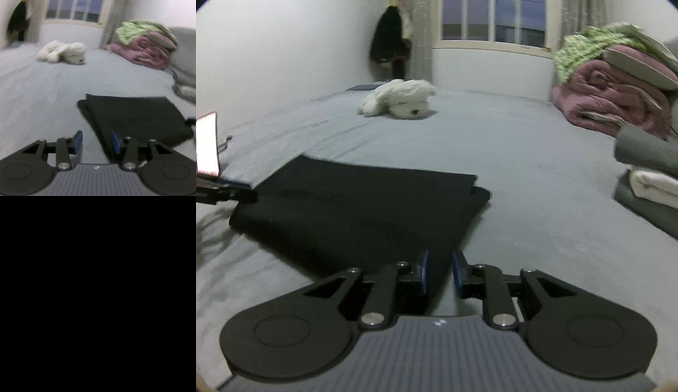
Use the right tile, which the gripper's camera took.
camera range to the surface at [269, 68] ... 112.7 centimetres
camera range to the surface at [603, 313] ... 5.1 centimetres
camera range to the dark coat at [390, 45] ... 194.9 centimetres
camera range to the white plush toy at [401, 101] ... 57.7 centimetres
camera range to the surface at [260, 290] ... 13.2 centimetres
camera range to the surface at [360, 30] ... 177.7 centimetres
